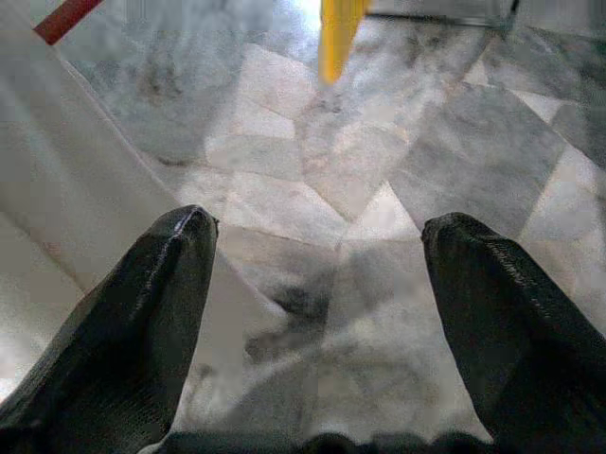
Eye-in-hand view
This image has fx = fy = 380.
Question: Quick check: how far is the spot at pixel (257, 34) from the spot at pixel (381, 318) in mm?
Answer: 965 millimeters

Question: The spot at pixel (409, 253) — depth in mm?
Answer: 797 millimeters

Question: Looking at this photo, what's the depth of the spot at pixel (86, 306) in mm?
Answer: 61 millimeters

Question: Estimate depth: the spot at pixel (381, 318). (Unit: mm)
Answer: 735 millimeters

